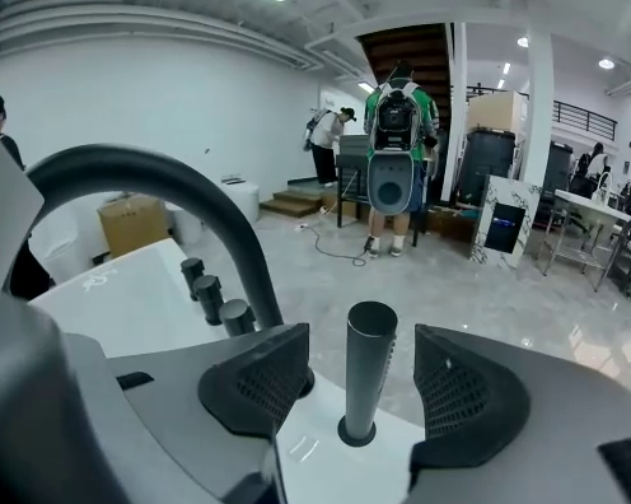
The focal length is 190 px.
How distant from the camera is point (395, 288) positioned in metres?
1.27

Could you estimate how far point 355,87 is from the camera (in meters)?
4.02

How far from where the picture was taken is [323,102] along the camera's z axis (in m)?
3.53

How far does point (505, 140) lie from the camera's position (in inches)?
47.93

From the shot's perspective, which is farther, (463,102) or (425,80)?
(425,80)

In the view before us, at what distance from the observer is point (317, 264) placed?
5.370 feet

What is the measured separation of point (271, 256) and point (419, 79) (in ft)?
11.23

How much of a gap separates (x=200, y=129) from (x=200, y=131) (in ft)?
0.11

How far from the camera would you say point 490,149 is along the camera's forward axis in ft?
4.49

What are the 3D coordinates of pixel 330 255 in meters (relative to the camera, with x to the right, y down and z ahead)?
(0.131, 0.030, 1.750)

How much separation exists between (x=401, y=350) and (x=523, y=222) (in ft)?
4.85

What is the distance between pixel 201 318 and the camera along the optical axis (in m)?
0.37

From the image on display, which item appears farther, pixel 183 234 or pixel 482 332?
pixel 183 234

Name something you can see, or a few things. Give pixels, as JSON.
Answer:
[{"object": "backpack", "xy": [395, 145]}]

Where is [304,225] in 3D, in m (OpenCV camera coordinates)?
(-0.137, -0.319, 2.375)

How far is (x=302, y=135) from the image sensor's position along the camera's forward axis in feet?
11.43

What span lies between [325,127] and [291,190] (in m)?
1.28

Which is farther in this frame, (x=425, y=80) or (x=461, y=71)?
(x=425, y=80)
